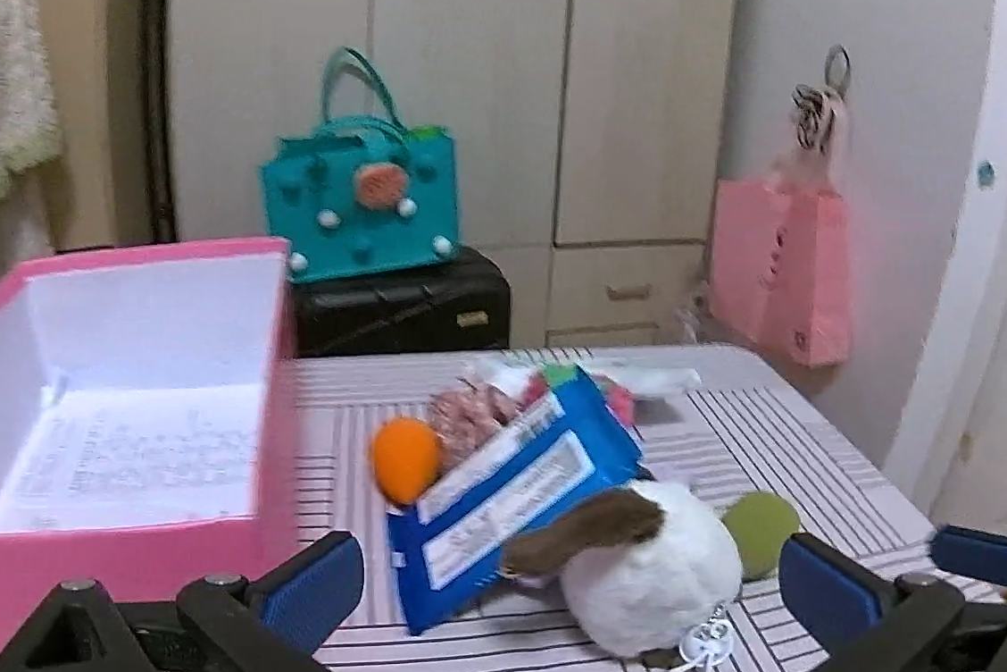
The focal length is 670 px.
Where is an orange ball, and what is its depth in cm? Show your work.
Location: (405, 457)
Edges: (375, 486), (433, 429)
Size in the image = sqrt((433 - 375)**2 + (486 - 429)**2) = 81 px
Real size ~ 4.5 cm
Depth = focal length * real size / size in the image = 670 * 4.5 / 81 = 37.2 cm
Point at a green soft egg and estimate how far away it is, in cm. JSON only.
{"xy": [762, 533], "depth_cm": 31.8}
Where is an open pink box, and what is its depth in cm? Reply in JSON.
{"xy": [66, 448], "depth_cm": 35.0}
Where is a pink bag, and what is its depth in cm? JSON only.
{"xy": [785, 278], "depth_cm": 103.0}
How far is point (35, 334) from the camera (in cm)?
36.6
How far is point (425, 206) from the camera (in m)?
1.00
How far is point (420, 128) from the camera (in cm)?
109.5
